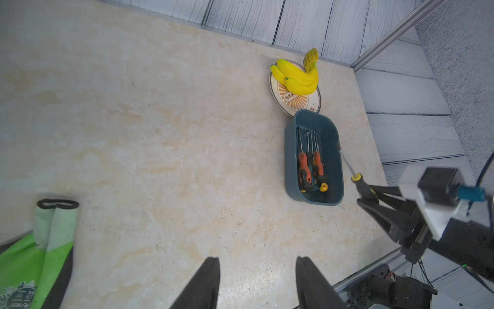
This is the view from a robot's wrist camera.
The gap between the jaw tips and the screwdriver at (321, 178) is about 42cm.
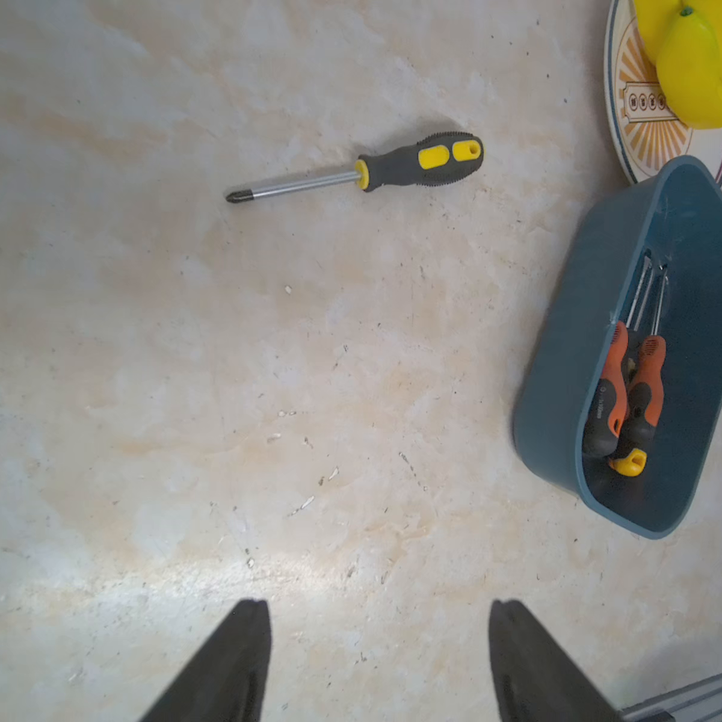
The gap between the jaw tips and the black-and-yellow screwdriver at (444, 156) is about 22cm.
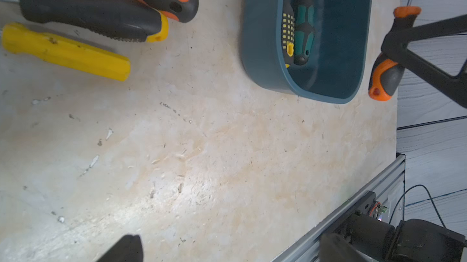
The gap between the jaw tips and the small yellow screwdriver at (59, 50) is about 14cm.
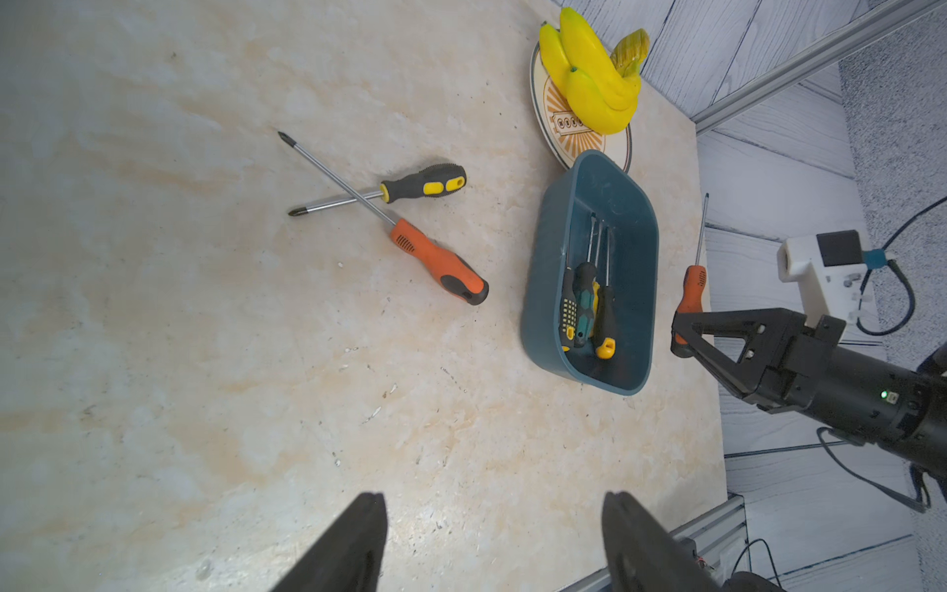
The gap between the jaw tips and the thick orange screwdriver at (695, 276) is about 30cm.
